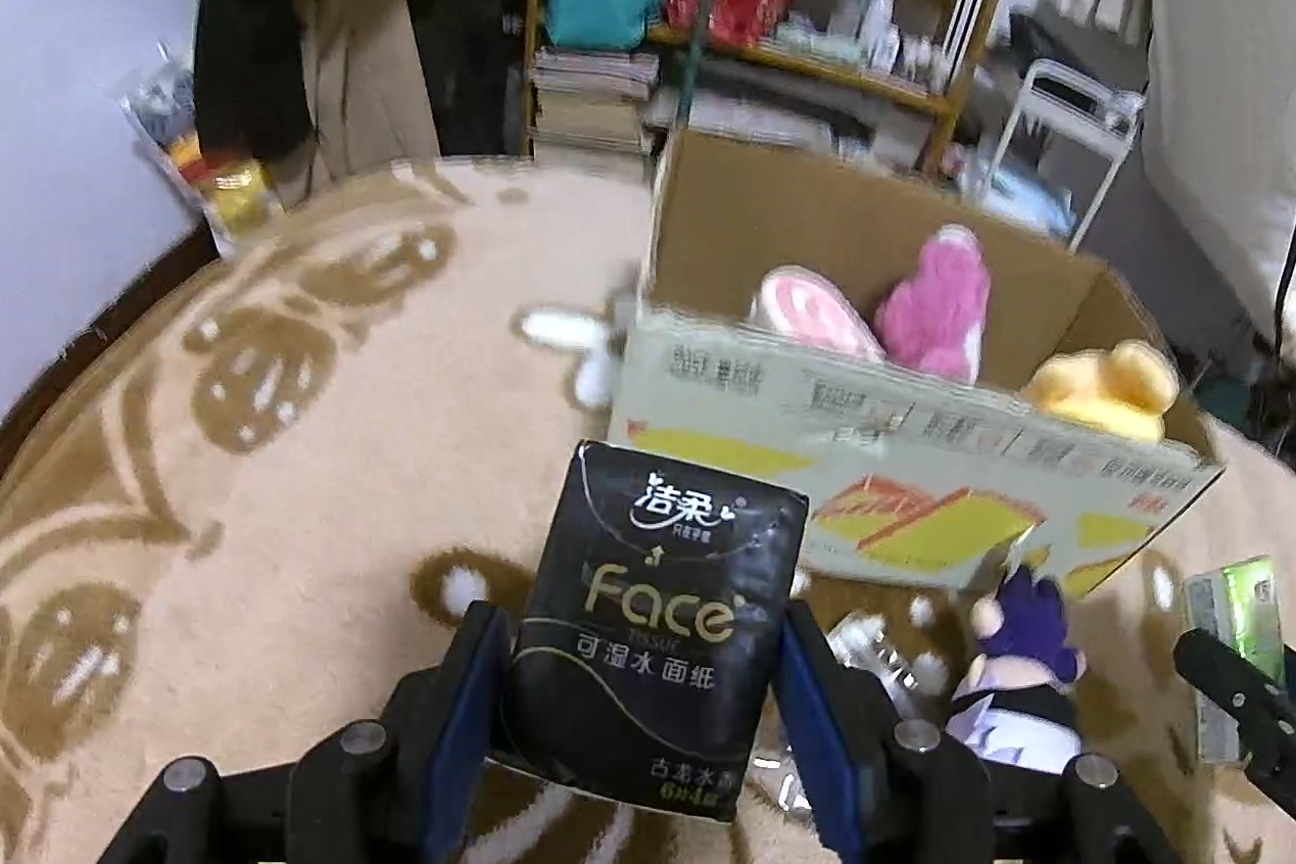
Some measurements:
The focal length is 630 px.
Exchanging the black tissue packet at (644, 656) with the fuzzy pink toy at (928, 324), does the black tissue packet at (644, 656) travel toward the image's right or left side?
Right.

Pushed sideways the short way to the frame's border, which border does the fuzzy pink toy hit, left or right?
Right.

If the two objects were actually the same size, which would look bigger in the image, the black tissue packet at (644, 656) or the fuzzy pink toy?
The black tissue packet.

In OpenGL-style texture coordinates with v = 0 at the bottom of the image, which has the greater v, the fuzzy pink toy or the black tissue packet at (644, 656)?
The fuzzy pink toy.

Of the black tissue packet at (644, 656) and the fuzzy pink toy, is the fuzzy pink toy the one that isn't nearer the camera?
Yes.

